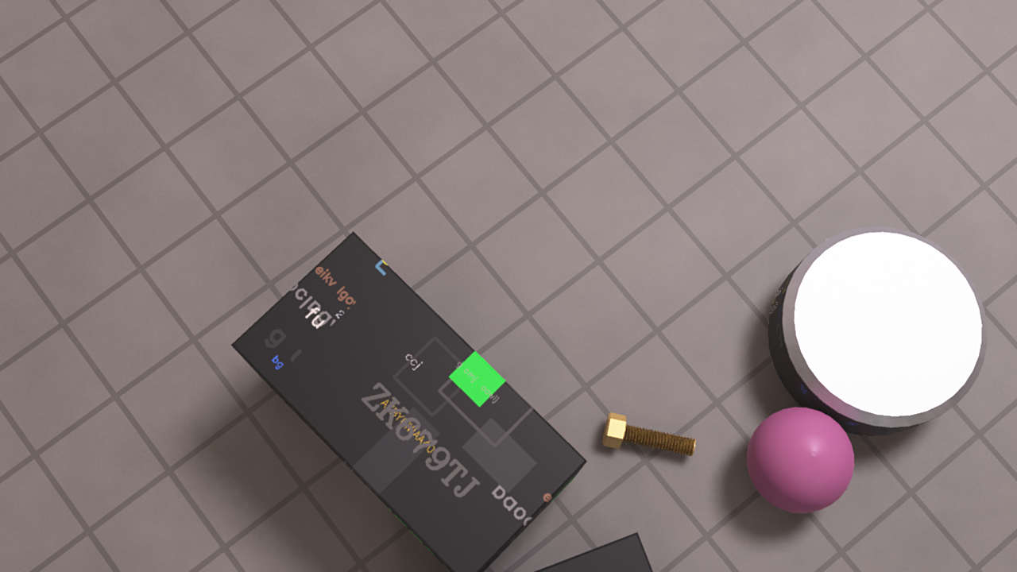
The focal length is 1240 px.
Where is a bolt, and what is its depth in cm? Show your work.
Location: (643, 437)
Edge pixels: (605, 428), (694, 448)
Apparent size = √((694 − 605)² + (448 − 428)²) = 91 px
Actual size ≈ 3.8 cm
Distance = focal length × actual size ÷ apparent size = 1240 × 3.8 ÷ 91 = 51.8 cm
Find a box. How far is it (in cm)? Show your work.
Location: (410, 407)
Edge pixels: (292, 289), (527, 525)
Apparent size = √((527 − 292)² + (525 − 289)²) = 333 px
Actual size ≈ 12.4 cm
Distance = focal length × actual size ÷ apparent size = 1240 × 12.4 ÷ 333 = 46.2 cm
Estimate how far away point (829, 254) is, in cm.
51.6
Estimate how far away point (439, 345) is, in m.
0.464
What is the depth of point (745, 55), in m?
0.575
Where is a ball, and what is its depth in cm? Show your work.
Location: (800, 460)
Edge pixels: (747, 460), (853, 460)
Apparent size = 853 − 747 = 106 px
Actual size ≈ 4.1 cm
Distance = focal length × actual size ÷ apparent size = 1240 × 4.1 ÷ 106 = 48.0 cm
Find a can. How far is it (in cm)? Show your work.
Location: (878, 330)
Edge pixels: (803, 259), (952, 407)
Apparent size = √((952 − 803)² + (407 − 259)²) = 210 px
Actual size ≈ 8.4 cm
Distance = focal length × actual size ÷ apparent size = 1240 × 8.4 ÷ 210 = 49.6 cm
